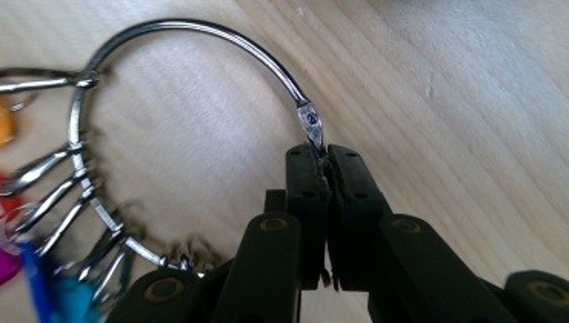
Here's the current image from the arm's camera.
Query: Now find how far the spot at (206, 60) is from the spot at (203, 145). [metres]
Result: 0.028 metres
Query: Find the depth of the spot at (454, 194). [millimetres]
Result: 116 millimetres
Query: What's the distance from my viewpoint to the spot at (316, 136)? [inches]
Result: 4.1 inches
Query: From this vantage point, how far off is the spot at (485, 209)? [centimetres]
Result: 11.7 centimetres
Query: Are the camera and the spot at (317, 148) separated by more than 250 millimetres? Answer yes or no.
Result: No
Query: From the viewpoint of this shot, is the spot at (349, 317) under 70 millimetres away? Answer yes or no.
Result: No
